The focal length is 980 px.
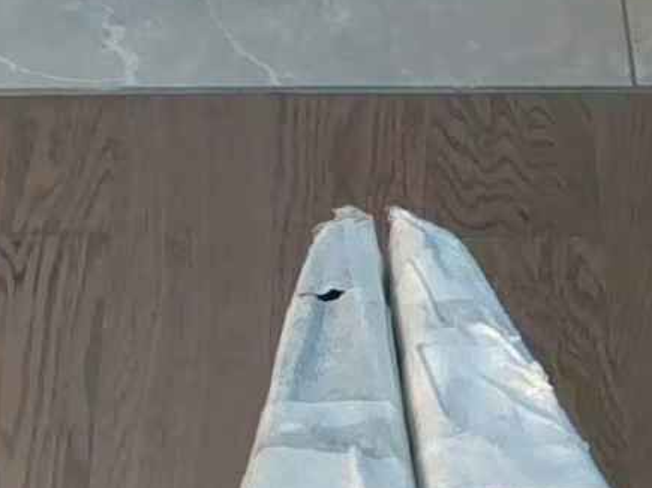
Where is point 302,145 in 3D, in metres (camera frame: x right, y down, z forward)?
(-0.021, -0.078, 0.795)

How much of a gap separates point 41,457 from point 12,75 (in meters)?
0.33

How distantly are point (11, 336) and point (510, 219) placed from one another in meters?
0.39

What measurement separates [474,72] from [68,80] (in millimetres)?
339

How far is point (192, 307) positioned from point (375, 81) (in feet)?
0.81

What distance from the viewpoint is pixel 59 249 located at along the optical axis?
2.477 feet

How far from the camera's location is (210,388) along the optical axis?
71.2 cm

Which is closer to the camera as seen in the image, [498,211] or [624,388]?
[624,388]

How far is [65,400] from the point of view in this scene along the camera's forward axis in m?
0.70

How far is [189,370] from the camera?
2.351 feet

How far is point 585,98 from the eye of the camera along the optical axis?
2.677 feet

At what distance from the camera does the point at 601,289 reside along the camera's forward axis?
2.454 ft

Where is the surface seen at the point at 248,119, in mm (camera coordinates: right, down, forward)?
(-66, -101, 804)

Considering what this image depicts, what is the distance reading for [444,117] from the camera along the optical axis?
0.81m

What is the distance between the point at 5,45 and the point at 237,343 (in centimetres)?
33.7

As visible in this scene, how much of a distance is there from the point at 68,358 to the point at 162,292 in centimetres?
8.6

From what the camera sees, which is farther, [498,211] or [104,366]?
[498,211]

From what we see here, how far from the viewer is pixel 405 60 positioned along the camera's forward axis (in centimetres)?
82.8

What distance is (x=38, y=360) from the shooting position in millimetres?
718

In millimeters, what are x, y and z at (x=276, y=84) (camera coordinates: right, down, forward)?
(-43, -132, 818)
